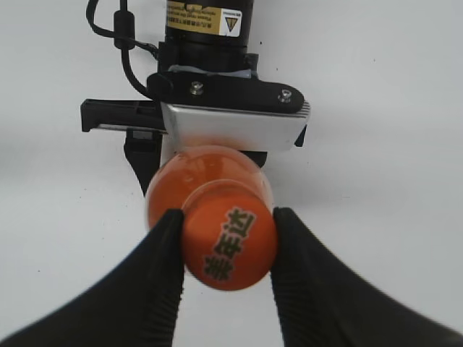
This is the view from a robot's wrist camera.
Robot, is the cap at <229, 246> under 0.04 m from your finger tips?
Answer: Yes.
